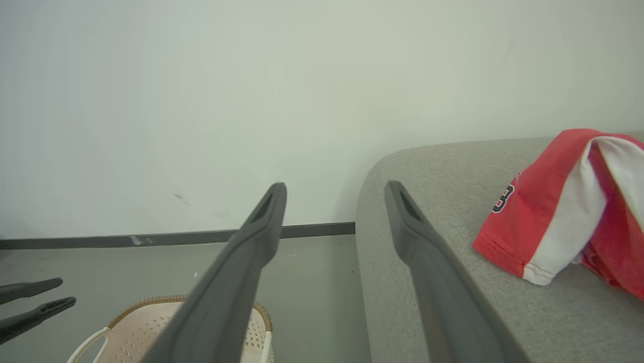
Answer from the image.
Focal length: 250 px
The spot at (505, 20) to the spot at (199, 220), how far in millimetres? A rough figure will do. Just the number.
807
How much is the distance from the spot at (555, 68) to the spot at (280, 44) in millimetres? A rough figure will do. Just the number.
511
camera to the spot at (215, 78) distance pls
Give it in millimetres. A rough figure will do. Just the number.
472
